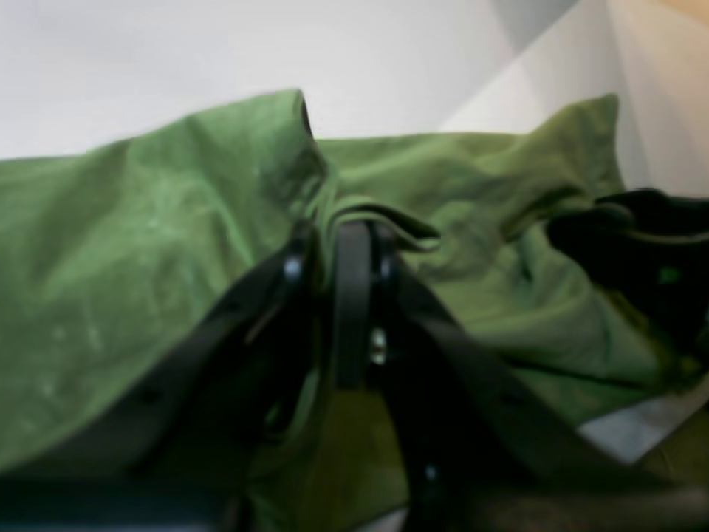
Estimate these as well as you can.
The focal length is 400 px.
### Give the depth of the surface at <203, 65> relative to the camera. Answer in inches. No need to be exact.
Maybe 7 inches.

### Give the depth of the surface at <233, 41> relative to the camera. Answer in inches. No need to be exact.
Maybe 8 inches.

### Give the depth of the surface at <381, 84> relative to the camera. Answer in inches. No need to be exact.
Maybe 9 inches.

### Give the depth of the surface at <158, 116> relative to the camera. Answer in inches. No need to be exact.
Maybe 7 inches.

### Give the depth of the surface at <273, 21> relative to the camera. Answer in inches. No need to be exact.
Maybe 8 inches.

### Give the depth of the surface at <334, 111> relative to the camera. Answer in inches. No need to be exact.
Maybe 8 inches.

